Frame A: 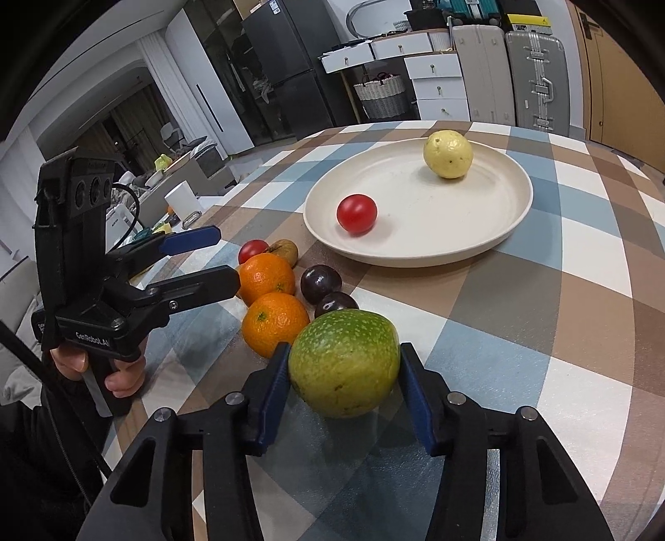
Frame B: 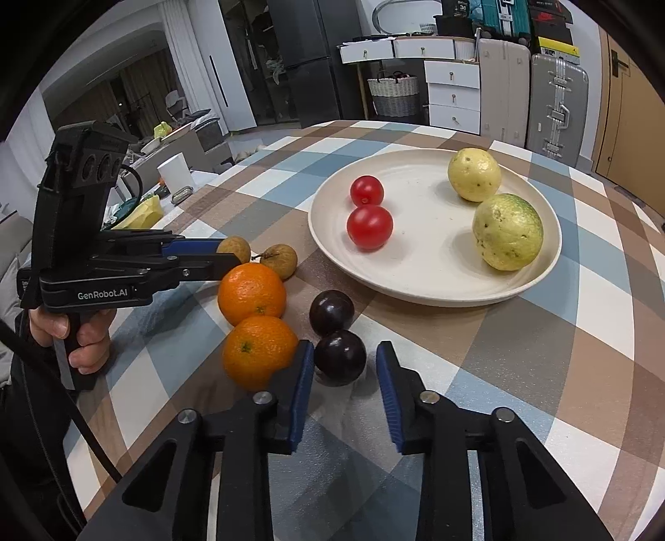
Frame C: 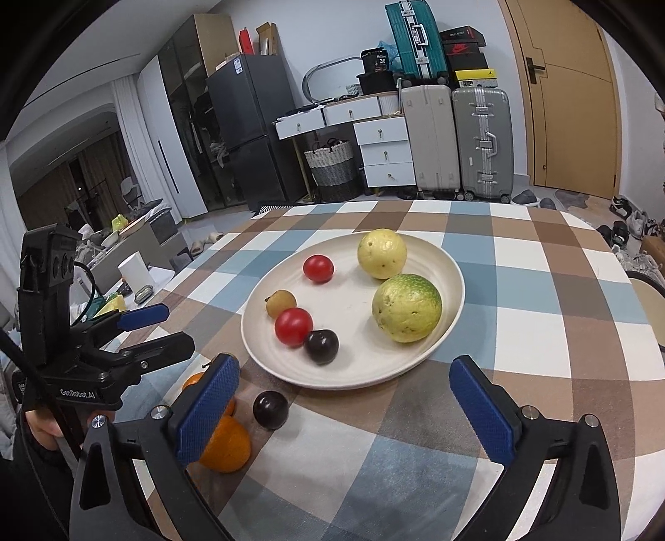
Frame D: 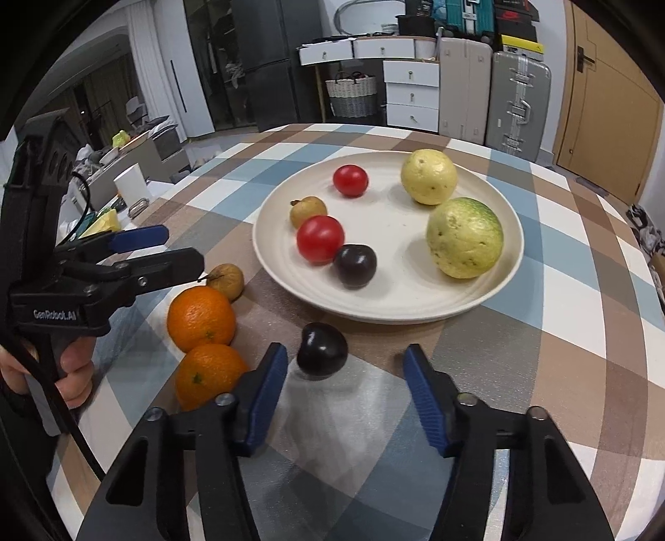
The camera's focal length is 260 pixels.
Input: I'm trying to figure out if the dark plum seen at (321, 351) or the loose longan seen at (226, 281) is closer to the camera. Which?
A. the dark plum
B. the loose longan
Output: A
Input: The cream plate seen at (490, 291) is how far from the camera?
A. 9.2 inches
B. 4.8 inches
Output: B
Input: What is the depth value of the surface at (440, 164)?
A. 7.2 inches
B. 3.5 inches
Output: A
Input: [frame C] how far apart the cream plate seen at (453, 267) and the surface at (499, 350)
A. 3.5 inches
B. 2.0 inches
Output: A
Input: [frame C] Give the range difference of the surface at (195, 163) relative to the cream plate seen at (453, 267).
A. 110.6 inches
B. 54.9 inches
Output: A
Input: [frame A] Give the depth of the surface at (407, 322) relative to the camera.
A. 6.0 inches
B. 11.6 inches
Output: A
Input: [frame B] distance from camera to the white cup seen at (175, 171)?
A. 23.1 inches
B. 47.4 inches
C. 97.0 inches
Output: A
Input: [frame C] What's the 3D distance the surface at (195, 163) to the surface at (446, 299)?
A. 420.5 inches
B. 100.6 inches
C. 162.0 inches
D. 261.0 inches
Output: C
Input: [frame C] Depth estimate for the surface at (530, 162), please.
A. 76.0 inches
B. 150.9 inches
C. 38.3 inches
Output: A
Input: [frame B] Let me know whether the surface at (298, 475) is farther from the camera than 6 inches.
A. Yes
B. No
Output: B
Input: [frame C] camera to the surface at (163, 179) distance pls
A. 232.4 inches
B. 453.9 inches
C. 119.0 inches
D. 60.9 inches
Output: C
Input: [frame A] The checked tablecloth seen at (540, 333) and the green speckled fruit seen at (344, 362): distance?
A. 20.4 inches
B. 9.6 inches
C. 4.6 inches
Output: C
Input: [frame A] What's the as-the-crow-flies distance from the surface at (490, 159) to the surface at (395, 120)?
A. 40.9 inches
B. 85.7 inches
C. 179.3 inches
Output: B
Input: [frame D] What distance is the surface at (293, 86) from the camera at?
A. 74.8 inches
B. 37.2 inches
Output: A
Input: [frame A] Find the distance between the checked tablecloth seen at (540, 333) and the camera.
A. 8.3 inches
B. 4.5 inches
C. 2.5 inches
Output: B
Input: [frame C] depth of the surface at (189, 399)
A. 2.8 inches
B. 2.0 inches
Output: A
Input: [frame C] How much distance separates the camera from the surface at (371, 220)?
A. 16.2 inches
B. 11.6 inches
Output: A
